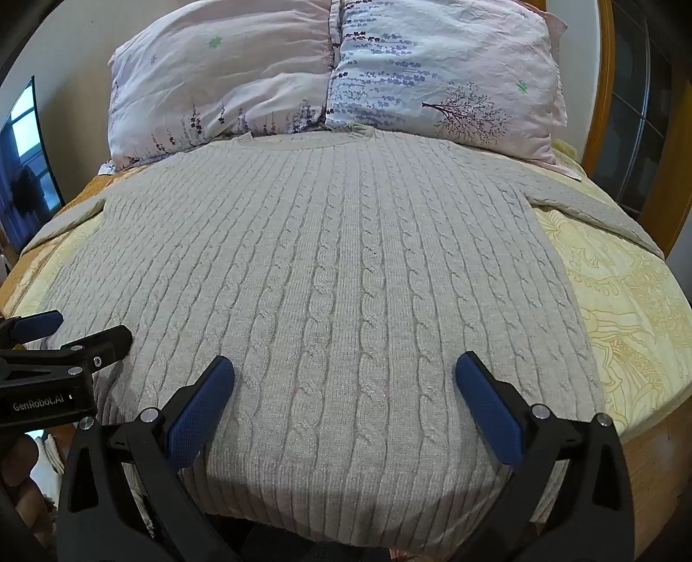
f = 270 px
Prompt: From where this photo was taken, how far away is the spot at pixel <453, 353>? Roughly is fine.
Response: 11 centimeters.

Prompt: From where this photo was taken, how far away is the spot at pixel <136, 199>? Roughly is fine.
Response: 24 centimeters.

Prompt: From where this photo was taken, how far away is the spot at pixel <389, 462>? Roughly is fine.
Response: 8 centimeters.

Prompt: From where this photo was taken, how far away is the spot at pixel <383, 77>? Roughly is fine.
Response: 31 centimeters.

